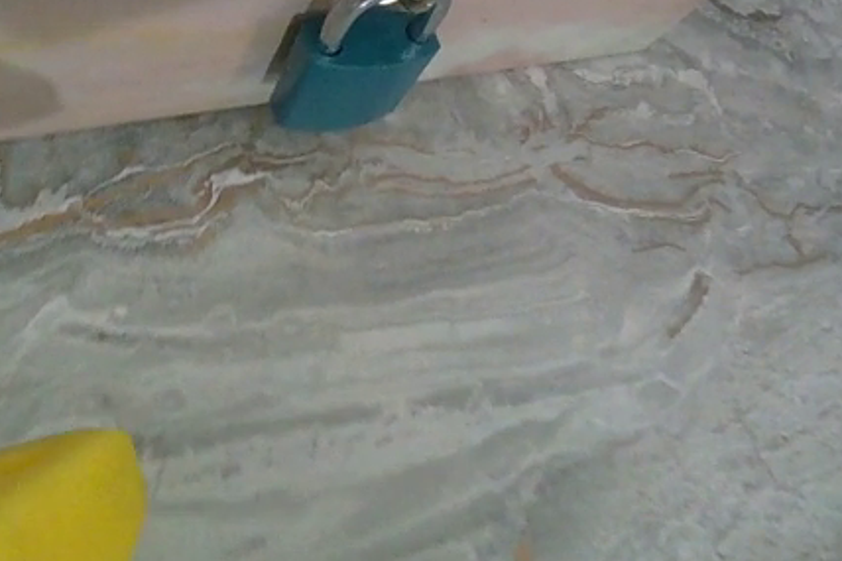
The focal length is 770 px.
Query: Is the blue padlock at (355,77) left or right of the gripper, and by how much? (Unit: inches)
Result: 1.1 in to the left
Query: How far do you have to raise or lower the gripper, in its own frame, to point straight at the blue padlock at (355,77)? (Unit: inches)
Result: 1.2 in up
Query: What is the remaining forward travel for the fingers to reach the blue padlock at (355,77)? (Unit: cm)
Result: around 5.9 cm
